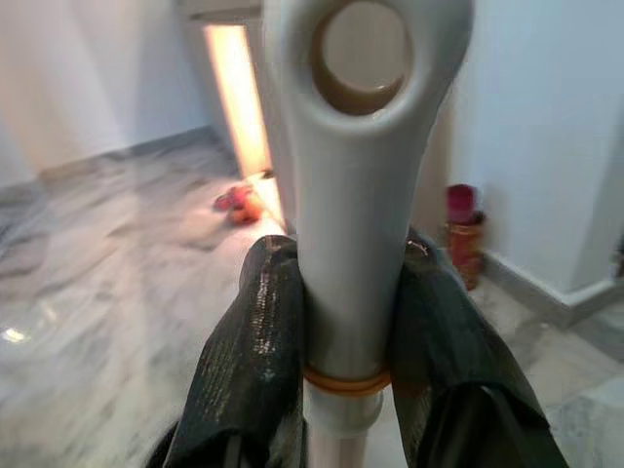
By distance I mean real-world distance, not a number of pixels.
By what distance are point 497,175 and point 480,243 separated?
0.174 metres

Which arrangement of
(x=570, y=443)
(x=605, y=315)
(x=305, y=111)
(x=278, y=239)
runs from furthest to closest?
(x=605, y=315)
(x=570, y=443)
(x=278, y=239)
(x=305, y=111)

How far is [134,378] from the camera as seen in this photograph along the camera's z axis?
1.002 meters

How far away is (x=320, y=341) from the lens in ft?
0.264

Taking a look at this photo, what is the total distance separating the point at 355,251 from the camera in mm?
69

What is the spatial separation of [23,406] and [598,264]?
139.7 cm

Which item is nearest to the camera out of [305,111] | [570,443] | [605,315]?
[305,111]

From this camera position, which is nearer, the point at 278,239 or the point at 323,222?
the point at 323,222

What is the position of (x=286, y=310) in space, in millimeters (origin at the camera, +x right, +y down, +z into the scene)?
(-5, 13, 66)

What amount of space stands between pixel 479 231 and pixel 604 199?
0.876 ft

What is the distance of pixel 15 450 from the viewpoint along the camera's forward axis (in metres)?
0.887

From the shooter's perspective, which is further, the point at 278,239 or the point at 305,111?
the point at 278,239

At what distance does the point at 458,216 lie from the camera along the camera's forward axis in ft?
3.211

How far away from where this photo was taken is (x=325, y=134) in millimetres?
60

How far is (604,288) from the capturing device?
0.911m

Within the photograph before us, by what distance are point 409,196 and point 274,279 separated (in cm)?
2.8

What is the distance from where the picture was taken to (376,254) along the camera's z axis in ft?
0.231

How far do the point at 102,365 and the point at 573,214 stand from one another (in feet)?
3.938

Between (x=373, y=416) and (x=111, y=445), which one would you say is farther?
(x=111, y=445)

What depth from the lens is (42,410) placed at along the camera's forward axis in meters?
0.961

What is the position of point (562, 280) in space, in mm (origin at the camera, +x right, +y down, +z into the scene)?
(567, 110, 900)

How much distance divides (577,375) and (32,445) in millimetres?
1211

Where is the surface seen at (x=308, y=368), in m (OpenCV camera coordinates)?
(-0.001, 0.029, 0.084)
